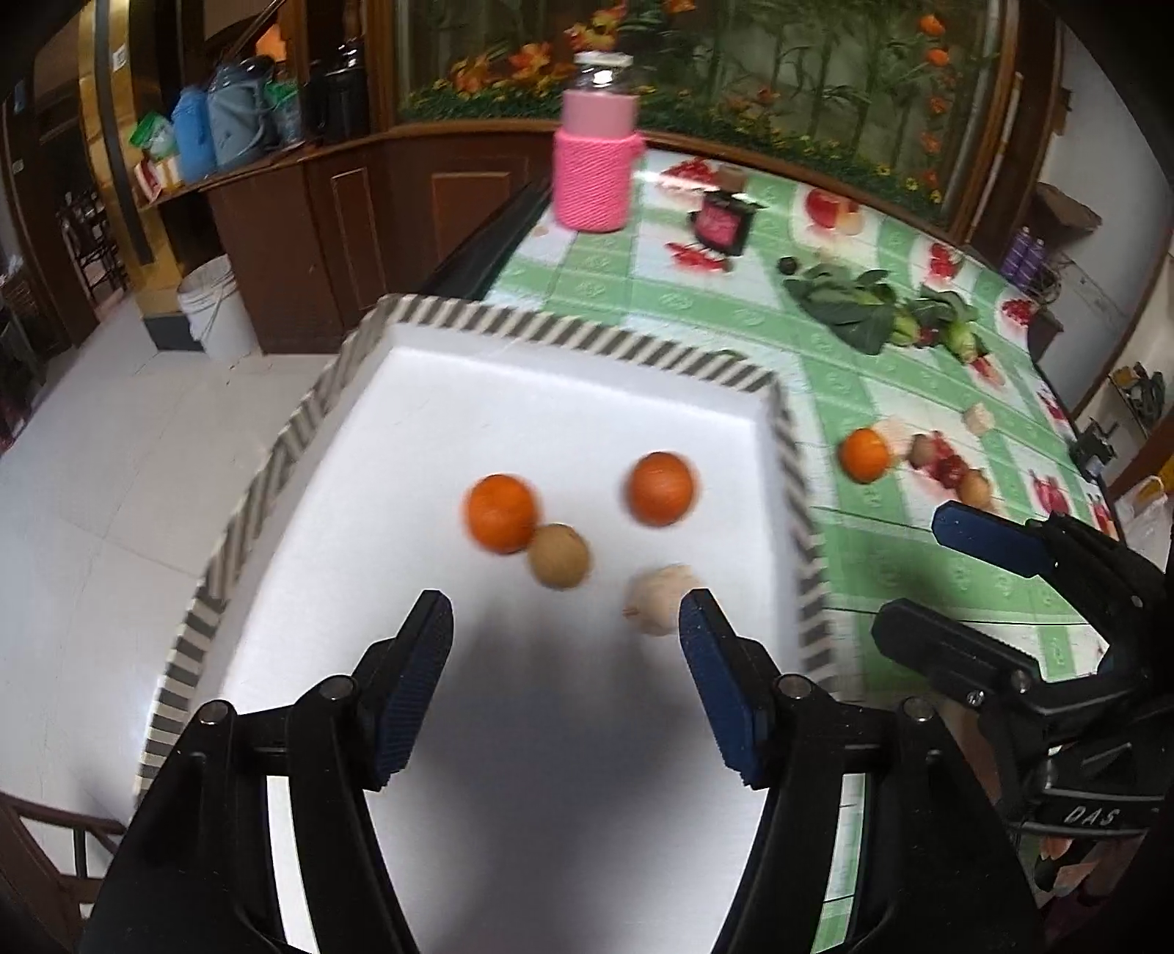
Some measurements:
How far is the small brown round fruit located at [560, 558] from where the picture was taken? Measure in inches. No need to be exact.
approximately 7 inches
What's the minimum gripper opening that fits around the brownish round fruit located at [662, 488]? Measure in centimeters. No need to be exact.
approximately 3 centimeters
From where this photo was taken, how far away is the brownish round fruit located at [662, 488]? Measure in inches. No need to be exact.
approximately 7 inches
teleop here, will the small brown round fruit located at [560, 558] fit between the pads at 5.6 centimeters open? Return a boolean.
true
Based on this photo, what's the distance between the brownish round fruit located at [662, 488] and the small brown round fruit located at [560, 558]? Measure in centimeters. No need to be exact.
approximately 5 centimeters
